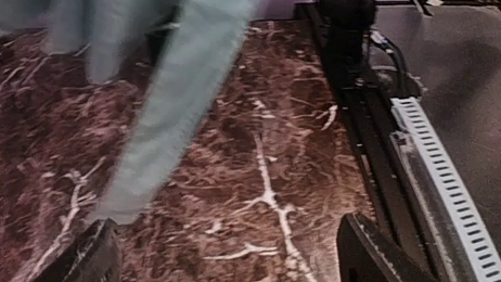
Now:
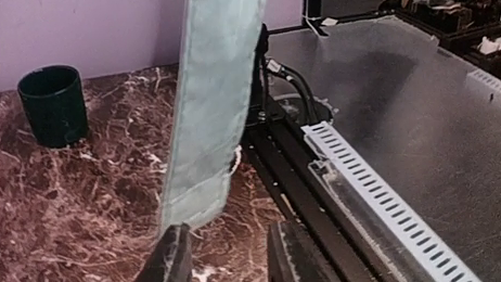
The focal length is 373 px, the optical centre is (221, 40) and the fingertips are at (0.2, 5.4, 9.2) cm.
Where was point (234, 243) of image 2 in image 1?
[315, 189]
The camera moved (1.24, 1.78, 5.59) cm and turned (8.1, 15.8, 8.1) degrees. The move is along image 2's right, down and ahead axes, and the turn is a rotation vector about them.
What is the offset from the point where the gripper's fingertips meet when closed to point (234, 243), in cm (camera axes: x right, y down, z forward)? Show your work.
In image 1: (315, 189)
Lens distortion: too large to triangulate
Depth by eye ≈ 32.1 cm
Right of the camera ≈ 1.2 cm
Down from the camera ≈ 19.5 cm
From the fingertips = (right, down, depth) - fingertips = (1.2, 19.5, 32.1) - (0.2, 5.4, 9.2) = (1.0, 14.1, 22.9) cm
Between the fingers? no
